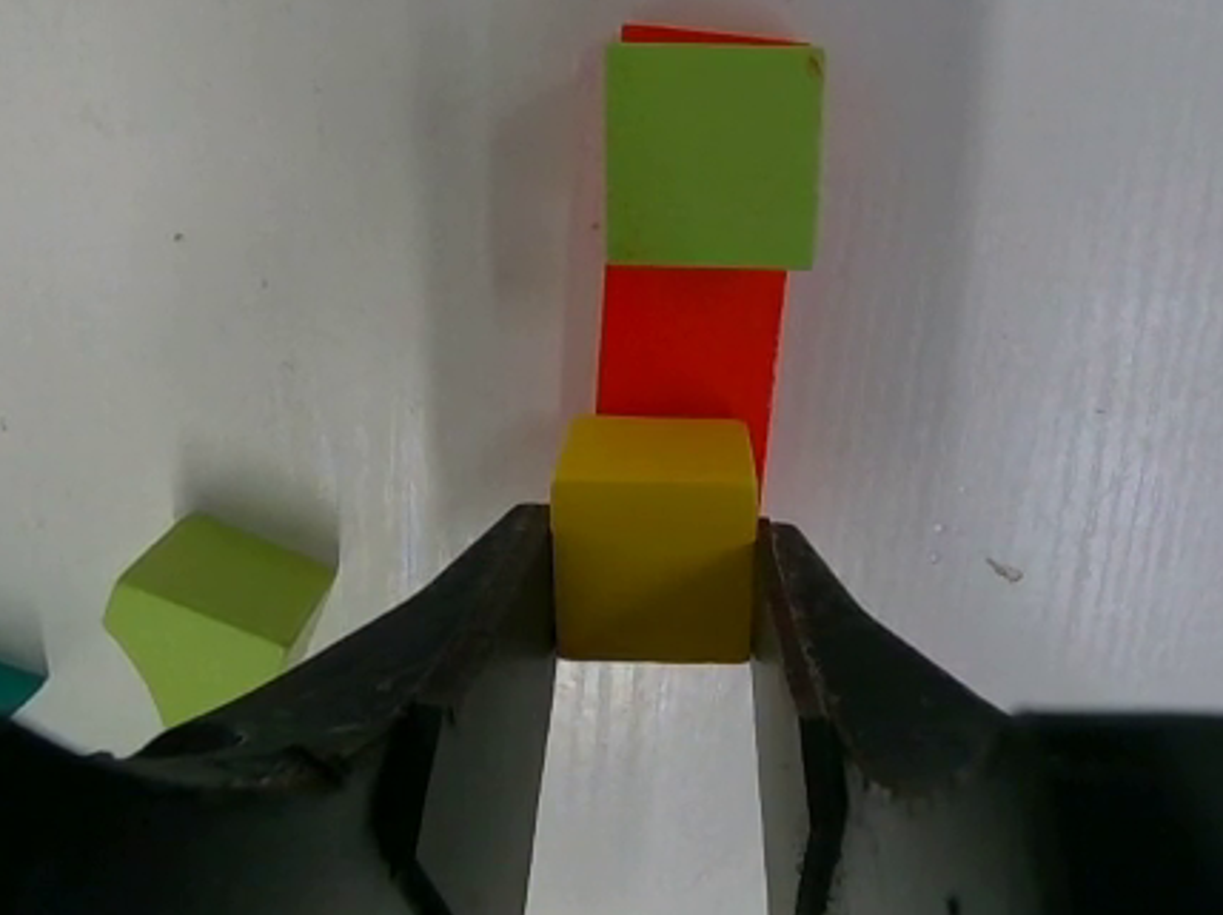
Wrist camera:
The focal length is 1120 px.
Q1. How wide is the yellow block at <654, 523>, for grasping purposes? I need it in centimetres. Return JSON.
A1. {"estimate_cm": 2.4}

Q2. Please report the distance between the lens and the green cube. I need it in centimetres. Return JSON.
A2. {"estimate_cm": 12.4}

Q3. please estimate depth for the yellow block at <654, 523>
I need it in centimetres. Return JSON.
A3. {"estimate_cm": 13.4}

Q4. How far does the green cube at <714, 152> sit from the red block at <694, 346>? I need it in centimetres. Return JSON.
A4. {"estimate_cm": 3.8}

